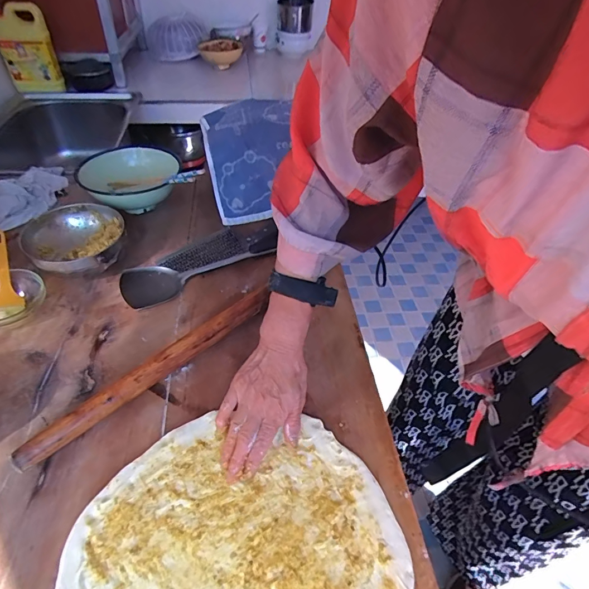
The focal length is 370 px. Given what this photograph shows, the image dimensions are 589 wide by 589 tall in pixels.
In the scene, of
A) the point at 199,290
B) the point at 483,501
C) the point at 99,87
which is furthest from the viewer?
the point at 99,87

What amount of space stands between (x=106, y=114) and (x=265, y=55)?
83.5 cm

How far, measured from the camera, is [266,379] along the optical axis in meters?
0.42

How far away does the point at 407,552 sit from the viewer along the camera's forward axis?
35.6 cm

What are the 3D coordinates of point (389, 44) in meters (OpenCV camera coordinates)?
(0.050, -0.135, 0.214)

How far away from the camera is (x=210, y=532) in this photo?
1.142 ft

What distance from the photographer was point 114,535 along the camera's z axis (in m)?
0.34

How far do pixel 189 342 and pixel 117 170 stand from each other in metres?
0.42

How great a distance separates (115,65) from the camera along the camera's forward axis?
1.15m

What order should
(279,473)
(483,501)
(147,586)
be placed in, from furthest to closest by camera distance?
(483,501) > (279,473) > (147,586)

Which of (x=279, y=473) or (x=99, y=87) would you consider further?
(x=99, y=87)

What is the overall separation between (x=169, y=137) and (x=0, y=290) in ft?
3.56

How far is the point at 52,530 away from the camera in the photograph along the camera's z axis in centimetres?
33.9

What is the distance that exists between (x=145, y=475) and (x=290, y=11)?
174.8 cm

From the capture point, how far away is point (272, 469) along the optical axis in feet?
1.31

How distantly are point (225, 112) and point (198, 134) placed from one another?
714mm

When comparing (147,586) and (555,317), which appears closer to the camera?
(555,317)

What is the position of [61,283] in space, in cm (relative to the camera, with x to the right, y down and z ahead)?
(-36.7, -1.7, 55.2)

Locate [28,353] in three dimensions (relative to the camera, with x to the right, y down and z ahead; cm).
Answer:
(-36.2, 8.0, 46.8)

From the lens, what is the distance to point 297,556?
0.34 meters

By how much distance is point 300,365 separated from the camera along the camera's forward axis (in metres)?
0.43

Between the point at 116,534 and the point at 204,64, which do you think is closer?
the point at 116,534

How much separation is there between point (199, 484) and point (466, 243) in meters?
0.34
